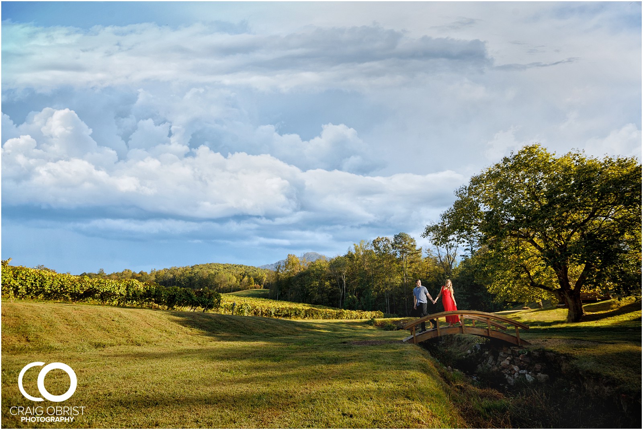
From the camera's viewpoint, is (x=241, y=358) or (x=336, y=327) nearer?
(x=241, y=358)

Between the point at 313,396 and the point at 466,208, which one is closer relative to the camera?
the point at 313,396

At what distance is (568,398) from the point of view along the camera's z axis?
8.53m

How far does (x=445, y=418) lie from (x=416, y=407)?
2.14ft

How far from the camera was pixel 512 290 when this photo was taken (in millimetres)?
20219

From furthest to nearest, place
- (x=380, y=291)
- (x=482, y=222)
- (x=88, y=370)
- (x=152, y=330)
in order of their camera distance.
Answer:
(x=380, y=291), (x=482, y=222), (x=152, y=330), (x=88, y=370)

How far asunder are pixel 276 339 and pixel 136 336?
21.4ft

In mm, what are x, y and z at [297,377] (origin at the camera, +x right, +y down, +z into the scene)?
(-625, 4303, 8203)

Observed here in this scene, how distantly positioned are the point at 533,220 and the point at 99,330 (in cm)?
2021

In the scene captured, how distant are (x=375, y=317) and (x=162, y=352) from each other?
122 ft

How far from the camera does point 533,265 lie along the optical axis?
59.5 ft

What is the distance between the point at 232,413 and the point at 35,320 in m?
10.9

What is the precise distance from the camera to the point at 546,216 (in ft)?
46.9

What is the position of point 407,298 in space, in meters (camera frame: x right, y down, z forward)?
(15.18, 14.72, 54.62)

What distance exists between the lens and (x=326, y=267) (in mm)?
73250

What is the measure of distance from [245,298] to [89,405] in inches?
1617

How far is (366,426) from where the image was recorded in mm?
5598

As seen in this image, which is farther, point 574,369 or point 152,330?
point 152,330

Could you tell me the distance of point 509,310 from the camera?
125ft

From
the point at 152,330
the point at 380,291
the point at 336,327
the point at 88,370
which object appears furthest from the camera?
the point at 380,291

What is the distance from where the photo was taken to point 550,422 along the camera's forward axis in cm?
767

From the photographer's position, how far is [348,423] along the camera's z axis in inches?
223

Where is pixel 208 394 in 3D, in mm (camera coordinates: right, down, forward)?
(-2492, 3971, 6824)
